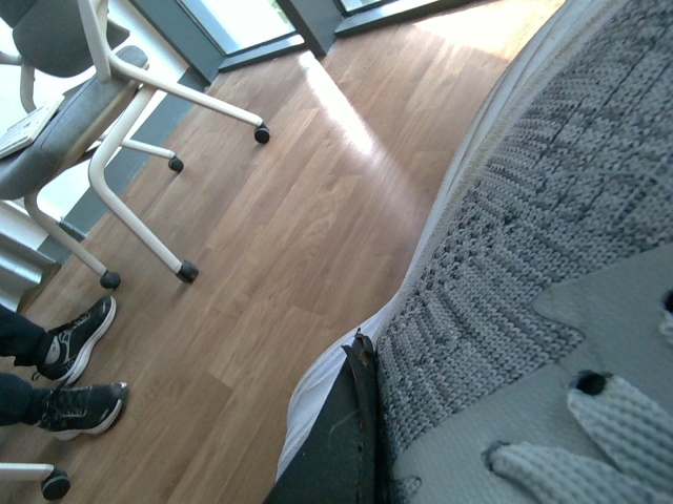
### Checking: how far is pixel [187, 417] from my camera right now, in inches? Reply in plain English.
The range from the camera to pixel [187, 417] is 32.1 in.

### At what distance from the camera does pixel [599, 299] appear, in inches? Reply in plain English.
Pixel [599, 299] is at a depth of 2.4 in.

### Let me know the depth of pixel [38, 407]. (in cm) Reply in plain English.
Pixel [38, 407] has a depth from the camera of 101.5 cm.

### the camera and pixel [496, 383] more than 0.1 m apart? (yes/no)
no

